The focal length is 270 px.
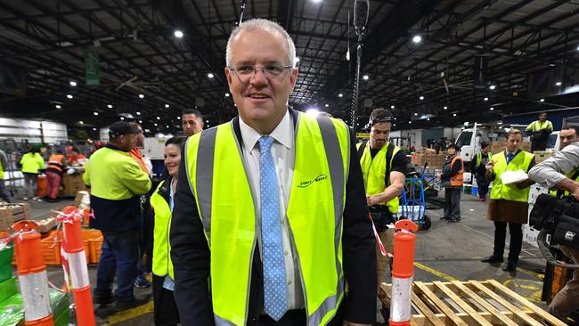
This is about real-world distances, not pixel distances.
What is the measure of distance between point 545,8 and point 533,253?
355 inches

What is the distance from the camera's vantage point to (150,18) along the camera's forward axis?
36.2ft

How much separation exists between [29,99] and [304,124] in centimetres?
2917

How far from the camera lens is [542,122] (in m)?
8.50

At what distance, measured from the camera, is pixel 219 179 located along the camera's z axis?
1.06 m

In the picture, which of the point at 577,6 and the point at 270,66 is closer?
the point at 270,66

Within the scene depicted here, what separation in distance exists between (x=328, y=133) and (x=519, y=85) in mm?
23923

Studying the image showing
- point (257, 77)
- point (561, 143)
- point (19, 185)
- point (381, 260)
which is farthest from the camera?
point (19, 185)

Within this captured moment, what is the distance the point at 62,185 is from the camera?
31.2 ft

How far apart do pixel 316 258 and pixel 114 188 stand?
2969 mm

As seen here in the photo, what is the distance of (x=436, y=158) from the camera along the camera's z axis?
13359 mm

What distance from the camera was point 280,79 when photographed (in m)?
1.03

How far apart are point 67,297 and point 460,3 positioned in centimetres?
1196

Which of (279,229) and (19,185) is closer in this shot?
(279,229)

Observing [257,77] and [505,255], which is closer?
[257,77]

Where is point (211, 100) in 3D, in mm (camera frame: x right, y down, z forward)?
(-8357, -6734, 28531)

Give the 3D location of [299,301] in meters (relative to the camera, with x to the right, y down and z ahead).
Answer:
(0.04, 0.56, 1.08)

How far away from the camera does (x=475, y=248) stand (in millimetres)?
5172

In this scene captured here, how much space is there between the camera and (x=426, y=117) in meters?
27.0

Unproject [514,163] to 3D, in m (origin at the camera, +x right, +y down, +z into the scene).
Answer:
(3.50, 0.01, 4.14)

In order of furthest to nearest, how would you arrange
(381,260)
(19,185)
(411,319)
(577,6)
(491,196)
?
(19,185), (577,6), (491,196), (381,260), (411,319)

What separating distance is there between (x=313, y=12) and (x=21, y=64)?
1644 centimetres

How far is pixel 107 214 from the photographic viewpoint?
10.1ft
